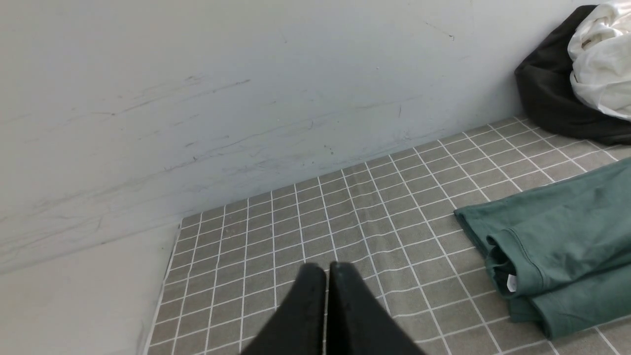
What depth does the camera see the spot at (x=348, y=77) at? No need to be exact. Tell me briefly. Around 775 millimetres.
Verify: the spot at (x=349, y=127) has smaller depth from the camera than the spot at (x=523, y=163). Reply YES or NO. NO
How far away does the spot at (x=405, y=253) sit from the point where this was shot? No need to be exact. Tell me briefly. About 612 millimetres from the camera.
